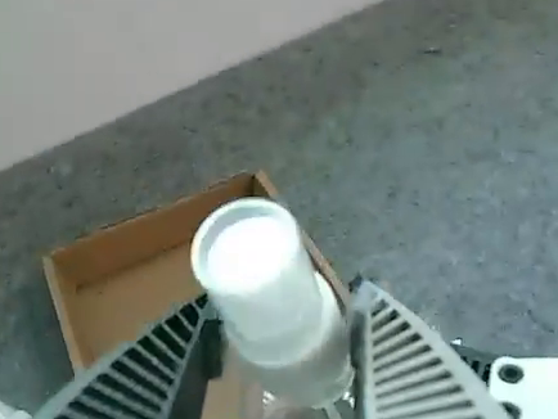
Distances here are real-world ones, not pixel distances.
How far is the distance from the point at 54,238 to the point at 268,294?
348 mm

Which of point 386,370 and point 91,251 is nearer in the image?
point 386,370

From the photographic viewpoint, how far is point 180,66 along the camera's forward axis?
0.506 m

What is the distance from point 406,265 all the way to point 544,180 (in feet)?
0.430

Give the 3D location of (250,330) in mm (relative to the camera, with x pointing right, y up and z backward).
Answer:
(-5, -23, -109)

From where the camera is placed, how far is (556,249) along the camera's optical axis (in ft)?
1.305

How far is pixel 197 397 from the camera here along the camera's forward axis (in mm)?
113

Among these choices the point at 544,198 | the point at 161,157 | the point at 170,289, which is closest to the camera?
the point at 170,289

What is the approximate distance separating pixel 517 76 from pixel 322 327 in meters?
0.467

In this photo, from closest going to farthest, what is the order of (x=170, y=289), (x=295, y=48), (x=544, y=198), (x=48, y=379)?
1. (x=48, y=379)
2. (x=170, y=289)
3. (x=544, y=198)
4. (x=295, y=48)

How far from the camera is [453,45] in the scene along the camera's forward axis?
0.549 meters

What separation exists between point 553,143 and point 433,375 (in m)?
0.418

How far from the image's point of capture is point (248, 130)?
0.481m

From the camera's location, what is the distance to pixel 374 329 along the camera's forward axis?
109 millimetres

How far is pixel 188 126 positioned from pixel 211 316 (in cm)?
38.3

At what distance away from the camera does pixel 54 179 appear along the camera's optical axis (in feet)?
1.473

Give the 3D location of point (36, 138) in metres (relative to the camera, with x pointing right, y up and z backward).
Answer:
(-0.198, 0.058, -0.463)

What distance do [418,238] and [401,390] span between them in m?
0.320

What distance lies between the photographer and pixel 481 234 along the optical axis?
1.334 feet

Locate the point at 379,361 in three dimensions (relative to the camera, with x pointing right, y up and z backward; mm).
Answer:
(17, -26, -101)

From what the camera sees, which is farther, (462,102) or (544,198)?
(462,102)

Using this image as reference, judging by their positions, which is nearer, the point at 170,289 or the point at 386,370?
the point at 386,370

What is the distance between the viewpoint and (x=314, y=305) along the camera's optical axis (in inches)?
4.43
